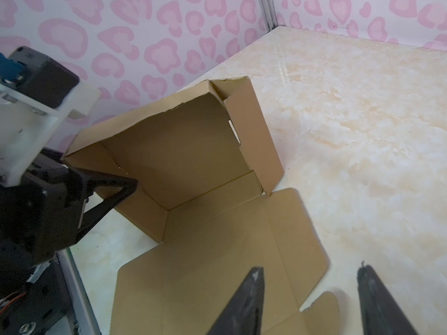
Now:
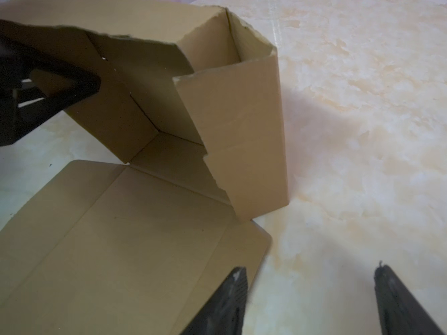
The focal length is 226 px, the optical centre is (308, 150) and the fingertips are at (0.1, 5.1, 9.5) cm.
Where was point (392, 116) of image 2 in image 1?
[375, 149]
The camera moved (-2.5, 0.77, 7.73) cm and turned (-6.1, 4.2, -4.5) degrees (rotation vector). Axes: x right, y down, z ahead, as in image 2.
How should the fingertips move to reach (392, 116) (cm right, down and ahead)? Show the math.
Same point in image 1: (375, 149)
Lens distortion: small
With the camera's turn undone = (375, 149) rotated by (6.1, -4.2, 4.5) degrees = (358, 130)
Parallax in x = 358 - 392 = -34 px
Pixels from centre = 358 - 308 = 50 px
Depth = (focal length · move right - pixels from centre · move ahead) / parallax = (226 · (-2.5) - 50 · 7.73) / (-34) = (-565 - 386.5) / (-34) = -951.5 / (-34) = 28.0 cm
Right of the camera ≈ 10.3 cm
Down from the camera ≈ -3.9 cm
Offset = (right, down, depth) - fingertips = (10.3, -3.9, 28.0) - (0.1, 5.1, 9.5) = (10.2, -9.0, 18.5) cm
Between the fingers? no
